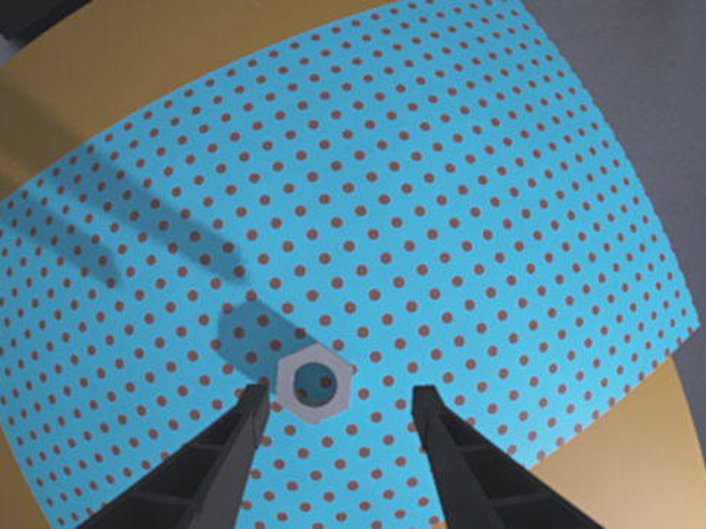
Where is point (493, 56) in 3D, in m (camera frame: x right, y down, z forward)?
(0.085, -0.126, 0.223)

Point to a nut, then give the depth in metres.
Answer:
[309, 406], 0.175 metres

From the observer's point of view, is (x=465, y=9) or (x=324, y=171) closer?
(x=324, y=171)

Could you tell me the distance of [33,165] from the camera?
0.650 feet

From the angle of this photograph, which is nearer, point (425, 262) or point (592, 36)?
point (425, 262)

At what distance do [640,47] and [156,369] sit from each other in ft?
6.754

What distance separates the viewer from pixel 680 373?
1.168 m

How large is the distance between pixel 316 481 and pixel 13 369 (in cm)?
18.4

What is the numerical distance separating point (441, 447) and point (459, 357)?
0.314ft

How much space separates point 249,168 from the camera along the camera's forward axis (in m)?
0.204

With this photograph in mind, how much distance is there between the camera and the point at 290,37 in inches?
8.54

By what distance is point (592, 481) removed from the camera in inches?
7.52

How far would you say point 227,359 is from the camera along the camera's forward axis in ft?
0.625

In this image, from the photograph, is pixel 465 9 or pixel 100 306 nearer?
pixel 100 306

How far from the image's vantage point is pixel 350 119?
0.211 m

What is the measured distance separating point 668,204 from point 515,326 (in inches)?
60.99

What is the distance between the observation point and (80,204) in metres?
0.196

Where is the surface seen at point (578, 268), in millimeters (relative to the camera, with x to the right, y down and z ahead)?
(124, 2, 207)
